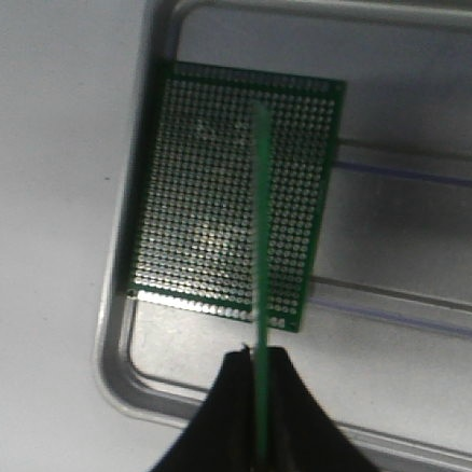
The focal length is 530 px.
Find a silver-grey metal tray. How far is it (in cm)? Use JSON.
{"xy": [445, 339], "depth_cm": 16.6}
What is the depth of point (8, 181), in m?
0.195
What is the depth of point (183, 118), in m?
0.178
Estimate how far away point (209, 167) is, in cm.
17.7
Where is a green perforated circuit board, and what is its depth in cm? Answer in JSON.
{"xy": [193, 247], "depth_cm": 18.0}
